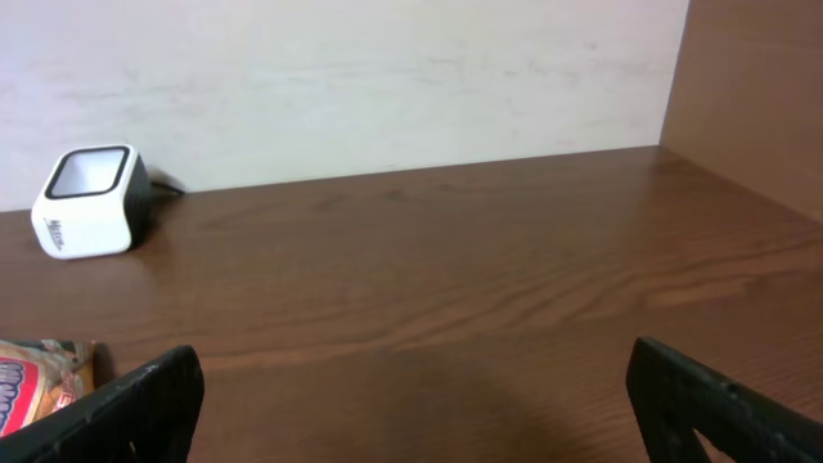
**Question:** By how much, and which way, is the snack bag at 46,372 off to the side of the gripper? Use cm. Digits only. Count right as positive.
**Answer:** -22.0

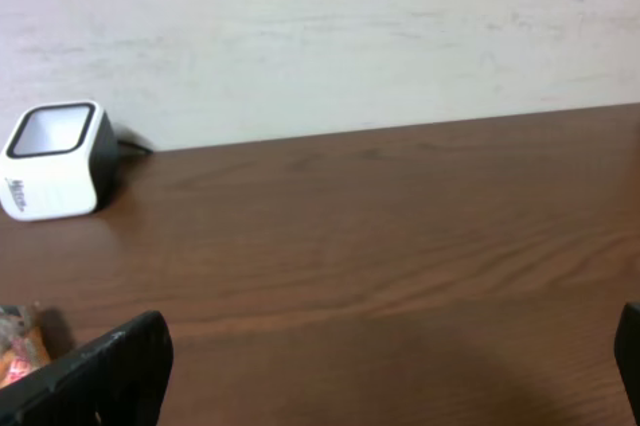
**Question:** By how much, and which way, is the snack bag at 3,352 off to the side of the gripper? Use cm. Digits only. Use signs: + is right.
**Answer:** -21.7

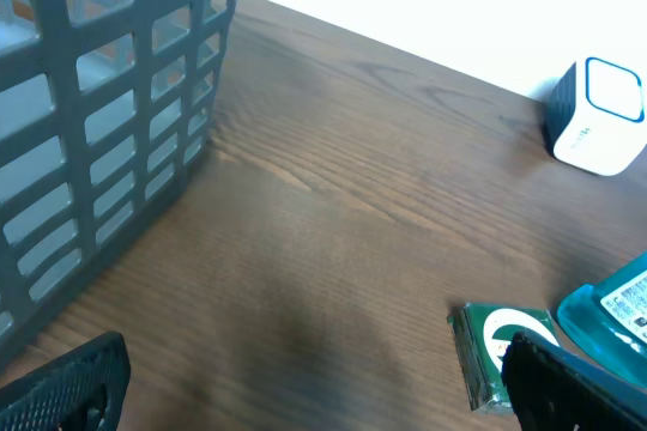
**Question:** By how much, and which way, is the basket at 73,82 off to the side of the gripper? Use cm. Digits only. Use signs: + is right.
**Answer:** -7.3

